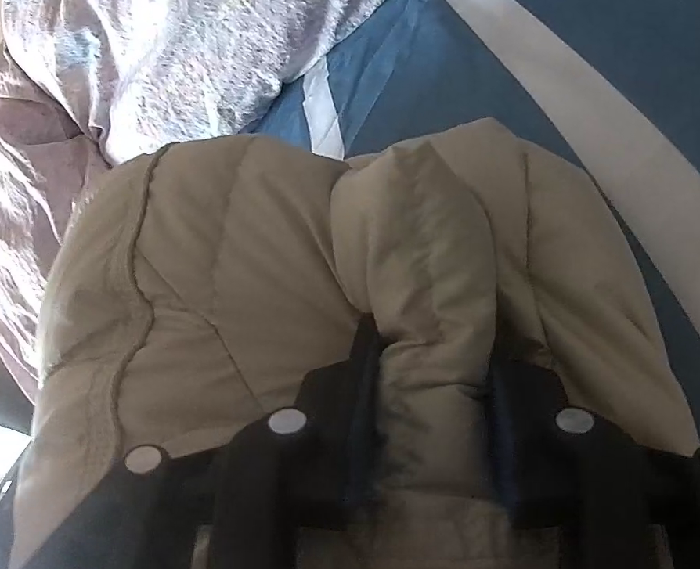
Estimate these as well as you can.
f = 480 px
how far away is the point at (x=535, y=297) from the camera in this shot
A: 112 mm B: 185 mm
A
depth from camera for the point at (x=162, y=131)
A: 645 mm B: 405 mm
B
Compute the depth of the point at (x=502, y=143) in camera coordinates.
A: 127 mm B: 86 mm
A
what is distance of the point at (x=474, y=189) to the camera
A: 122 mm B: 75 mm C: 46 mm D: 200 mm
A
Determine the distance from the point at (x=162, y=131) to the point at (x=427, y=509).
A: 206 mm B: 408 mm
B
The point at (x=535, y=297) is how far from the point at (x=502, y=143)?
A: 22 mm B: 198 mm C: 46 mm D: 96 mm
C
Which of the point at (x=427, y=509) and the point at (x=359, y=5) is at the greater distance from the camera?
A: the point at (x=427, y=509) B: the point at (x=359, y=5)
B
